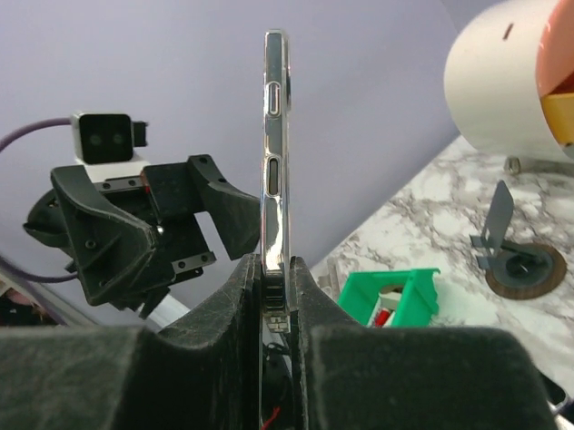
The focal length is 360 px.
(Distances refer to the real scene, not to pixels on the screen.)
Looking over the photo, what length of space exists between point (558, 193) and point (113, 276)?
596 millimetres

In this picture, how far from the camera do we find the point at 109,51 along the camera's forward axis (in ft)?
2.124

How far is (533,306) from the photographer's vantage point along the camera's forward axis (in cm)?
42.5

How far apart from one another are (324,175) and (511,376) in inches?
31.44

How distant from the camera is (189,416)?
0.050 m

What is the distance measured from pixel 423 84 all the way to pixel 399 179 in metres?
0.225

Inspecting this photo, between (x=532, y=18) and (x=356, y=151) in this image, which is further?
(x=356, y=151)

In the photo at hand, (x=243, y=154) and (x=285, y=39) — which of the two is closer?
(x=285, y=39)

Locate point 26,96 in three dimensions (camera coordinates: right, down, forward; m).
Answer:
(-0.463, -0.211, 0.633)

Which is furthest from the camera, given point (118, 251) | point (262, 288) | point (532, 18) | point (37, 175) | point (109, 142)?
point (37, 175)

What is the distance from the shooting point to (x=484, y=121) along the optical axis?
52.3 cm

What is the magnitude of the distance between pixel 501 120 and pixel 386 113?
0.349 m

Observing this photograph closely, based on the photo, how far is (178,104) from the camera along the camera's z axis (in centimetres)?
70.0

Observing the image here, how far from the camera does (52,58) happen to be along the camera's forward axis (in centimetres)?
62.8

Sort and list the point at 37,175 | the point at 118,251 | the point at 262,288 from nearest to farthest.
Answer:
1. the point at 262,288
2. the point at 118,251
3. the point at 37,175

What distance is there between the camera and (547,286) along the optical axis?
0.426m

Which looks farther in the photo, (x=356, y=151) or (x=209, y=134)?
(x=356, y=151)

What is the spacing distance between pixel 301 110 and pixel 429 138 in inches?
12.98

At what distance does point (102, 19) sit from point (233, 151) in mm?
329

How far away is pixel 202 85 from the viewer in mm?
703

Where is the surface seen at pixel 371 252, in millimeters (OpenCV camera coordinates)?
(171, 76, 713)

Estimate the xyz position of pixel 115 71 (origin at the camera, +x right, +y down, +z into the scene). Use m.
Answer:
(-0.317, -0.266, 0.658)

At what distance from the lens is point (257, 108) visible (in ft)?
2.433
